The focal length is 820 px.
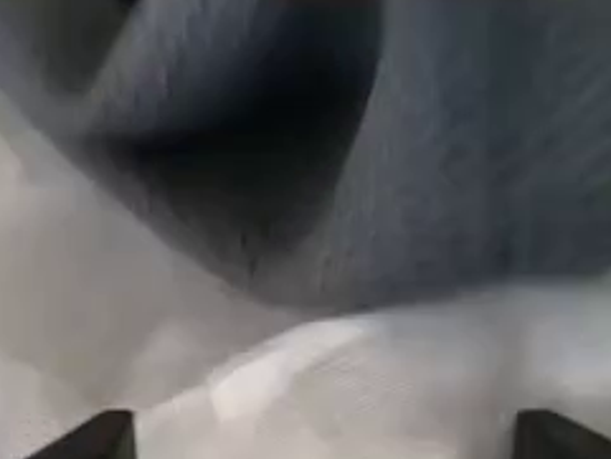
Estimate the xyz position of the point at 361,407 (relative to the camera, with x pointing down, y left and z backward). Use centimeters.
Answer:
(2.3, -0.7, -10.6)

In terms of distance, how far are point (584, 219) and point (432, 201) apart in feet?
0.057

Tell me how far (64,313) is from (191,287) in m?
0.020

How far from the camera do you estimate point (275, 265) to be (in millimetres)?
114

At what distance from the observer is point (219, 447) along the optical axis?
105 mm

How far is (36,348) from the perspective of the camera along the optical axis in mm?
124

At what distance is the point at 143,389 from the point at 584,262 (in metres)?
0.067

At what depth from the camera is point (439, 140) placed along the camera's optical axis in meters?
0.092

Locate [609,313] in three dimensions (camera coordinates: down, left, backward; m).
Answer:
(0.011, -0.039, -0.106)

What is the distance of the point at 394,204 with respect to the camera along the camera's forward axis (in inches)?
3.84

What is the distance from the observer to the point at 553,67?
0.088m

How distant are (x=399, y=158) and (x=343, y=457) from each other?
3.9 centimetres

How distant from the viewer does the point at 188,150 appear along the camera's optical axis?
0.122 metres

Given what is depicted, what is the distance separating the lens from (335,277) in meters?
0.108

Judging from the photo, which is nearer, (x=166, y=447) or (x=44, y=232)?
(x=166, y=447)

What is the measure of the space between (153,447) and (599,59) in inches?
2.82

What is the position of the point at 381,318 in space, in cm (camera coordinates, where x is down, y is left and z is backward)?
(1.2, -1.0, -10.9)

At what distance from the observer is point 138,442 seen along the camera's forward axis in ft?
0.355

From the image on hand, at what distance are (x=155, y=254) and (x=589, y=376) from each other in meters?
0.067
